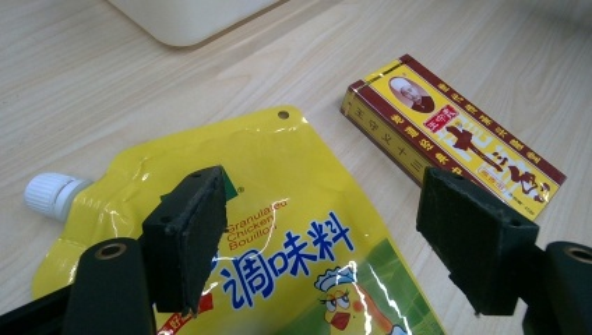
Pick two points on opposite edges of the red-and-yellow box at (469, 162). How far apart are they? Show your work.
True size ≈ 11.8 cm
Opposite edges: (362, 80), (537, 214)
Size in pixels = sqrt((537 - 362)^2 + (214 - 80)^2) = 220 px
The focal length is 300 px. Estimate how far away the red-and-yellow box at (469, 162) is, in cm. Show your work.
Distance = focal length * true size / size in pixels = 300 * 11.8 / 220 = 16.1 cm
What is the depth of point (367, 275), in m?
0.131
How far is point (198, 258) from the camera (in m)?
0.076
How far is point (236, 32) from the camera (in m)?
0.232
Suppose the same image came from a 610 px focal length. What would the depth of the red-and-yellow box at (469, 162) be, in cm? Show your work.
Distance = focal length * true size / size in pixels = 610 * 11.8 / 220 = 32.7 cm
